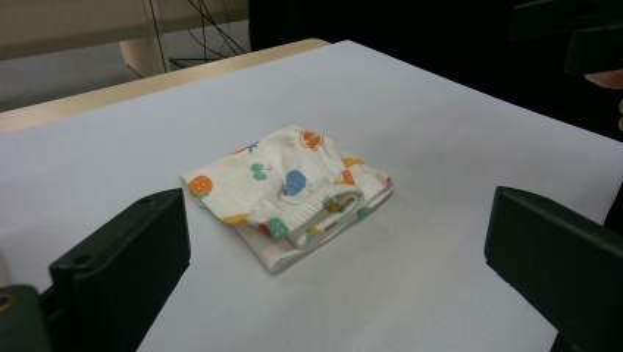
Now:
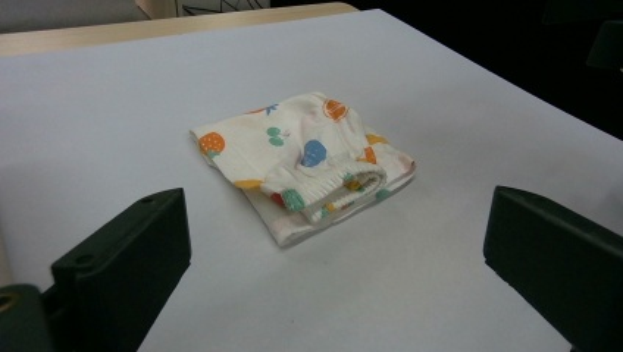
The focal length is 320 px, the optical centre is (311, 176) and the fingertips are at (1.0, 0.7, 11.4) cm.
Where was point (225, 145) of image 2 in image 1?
[213, 186]
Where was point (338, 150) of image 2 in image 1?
[317, 176]
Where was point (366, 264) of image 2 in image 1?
[354, 279]
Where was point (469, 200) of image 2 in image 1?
[448, 206]
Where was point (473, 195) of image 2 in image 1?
[452, 201]
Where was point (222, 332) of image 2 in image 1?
out of view
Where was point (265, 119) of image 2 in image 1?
[248, 157]
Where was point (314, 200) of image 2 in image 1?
[297, 225]
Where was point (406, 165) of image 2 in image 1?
[383, 181]
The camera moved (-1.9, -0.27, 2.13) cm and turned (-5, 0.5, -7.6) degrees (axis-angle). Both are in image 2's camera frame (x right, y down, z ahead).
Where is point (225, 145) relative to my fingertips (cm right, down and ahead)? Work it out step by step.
Same point in image 1: (213, 186)
Lens distortion: small
With the camera's turn undone = (213, 186) rotated by (5, -0.5, 7.6) degrees = (211, 145)
Shift in x = 211 - 225 = -14 px
Pixels from centre = 211 - 311 = -100 px
Depth = (focal length * move right - pixels from centre * move ahead) / shift = (320 * (-1.9) - (-100) * 2.13) / (-14) = (-608 - (-213)) / (-14) = -395 / (-14) = 28.2 cm
Right of the camera = (x - centre x) * depth / focal length = (225 - 311) * 28.2 / 320 = -7.6 cm
Down from the camera = (y - centre y) * depth / focal length = (145 - 176) * 28.2 / 320 = -2.7 cm
From the fingertips = (right, down, depth) - fingertips = (-7.6, -2.7, 28.2) - (1.0, 0.7, 11.4) = (-8.6, -3.4, 16.8) cm
Between the fingers? no
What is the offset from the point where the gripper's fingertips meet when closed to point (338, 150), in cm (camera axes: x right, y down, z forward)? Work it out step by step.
Same point in image 1: (317, 176)
Lens distortion: small
With the camera's turn undone = (317, 176) rotated by (5, -0.5, 7.6) degrees = (316, 149)
Shift in x = 316 - 338 = -22 px
Pixels from centre = 316 - 311 = 5 px
Depth = (focal length * move right - pixels from centre * move ahead) / shift = (320 * (-1.9) - 5 * 2.13) / (-22) = (-608 - 10.65) / (-22) = -618.65 / (-22) = 28.1 cm
Right of the camera = (x - centre x) * depth / focal length = (338 - 311) * 28.1 / 320 = 2.4 cm
Down from the camera = (y - centre y) * depth / focal length = (150 - 176) * 28.1 / 320 = -2.3 cm
From the fingertips = (right, down, depth) - fingertips = (2.4, -2.3, 28.1) - (1.0, 0.7, 11.4) = (1.4, -3.0, 16.7) cm
Between the fingers? no
